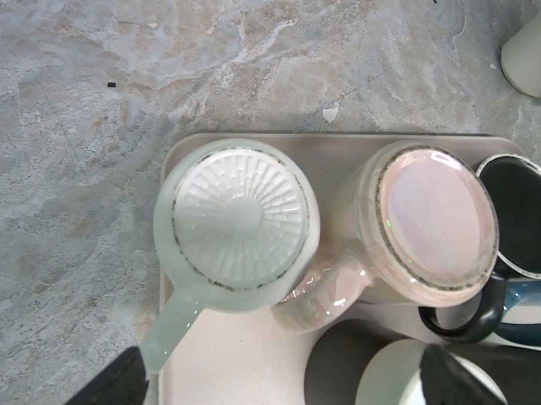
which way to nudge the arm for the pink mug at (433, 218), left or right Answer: right
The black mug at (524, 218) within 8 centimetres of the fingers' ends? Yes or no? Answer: No
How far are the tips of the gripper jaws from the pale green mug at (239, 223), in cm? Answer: 7.6
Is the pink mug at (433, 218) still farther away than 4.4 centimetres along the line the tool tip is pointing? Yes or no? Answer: Yes
